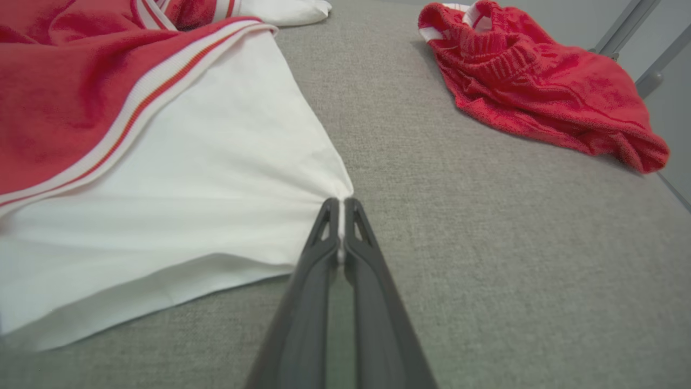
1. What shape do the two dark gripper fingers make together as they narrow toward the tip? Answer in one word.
Triangle
2. What's the camera depth reading for pixel (278, 116)? In centimetres, please.
12.7cm.
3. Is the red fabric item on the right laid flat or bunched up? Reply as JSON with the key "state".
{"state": "bunched up"}
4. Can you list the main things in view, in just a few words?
Red-and-white cloth garment, crumpled red garment, dark gripper fingers, grey surface
